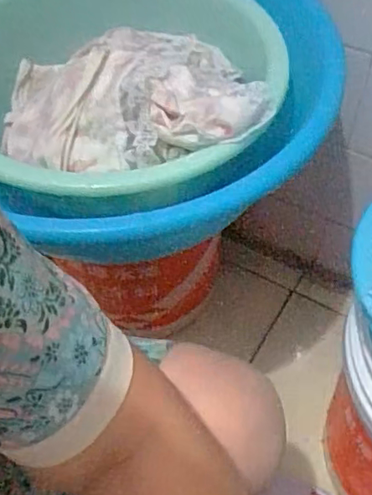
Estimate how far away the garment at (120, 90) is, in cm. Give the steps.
Endpoints: (1, 149), (241, 71)
Actual span ≈ 24.1 cm
Span in the image = √((241 - 1)² + (149 - 71)²) = 252 px
Focal length ≈ 570 px
Distance = focal length · actual span / span in the image = 570 · 24.1 / 252 = 54.5 cm
